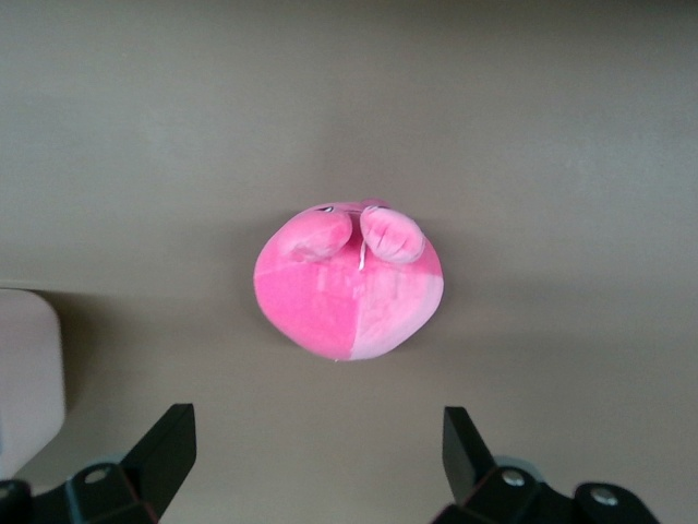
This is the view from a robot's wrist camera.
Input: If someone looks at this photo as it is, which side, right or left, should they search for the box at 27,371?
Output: left
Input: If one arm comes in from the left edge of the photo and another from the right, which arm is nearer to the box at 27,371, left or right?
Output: left
